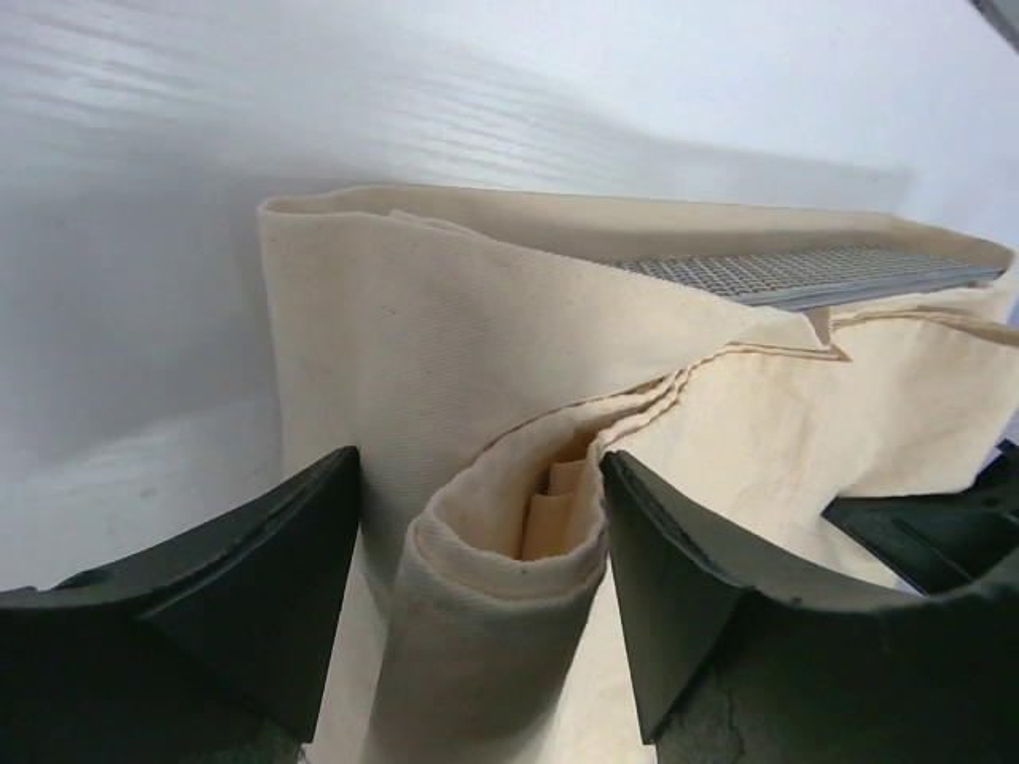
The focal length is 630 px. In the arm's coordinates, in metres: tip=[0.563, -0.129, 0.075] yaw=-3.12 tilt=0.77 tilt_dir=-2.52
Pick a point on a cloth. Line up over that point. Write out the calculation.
Cloth: at (457, 335)
Going straight down, the gripper lands at: (485, 461)
Offset right in the picture ≈ -0.008 m
Offset up in the picture ≈ 0.035 m
Picture right, in the arm's axes = (cos(yaw), sin(yaw)) = (cos(-3.12), sin(-3.12)) = (-1.000, -0.022)
Picture up, in the arm's axes = (-sin(yaw), cos(yaw)) = (0.022, -1.000)
Move = offset right · picture right + offset up · picture up = -0.008 · (-1.000, -0.022) + 0.035 · (0.022, -1.000) = (0.009, -0.035) m
New position = tip + move = (0.563, -0.129) + (0.009, -0.035) = (0.572, -0.164) m
Distance to move = √(0.009² + (-0.035)²) = 0.036 m
Lined up before the move (within 0.02 m)? 0.036 ≥ 0.02, so no
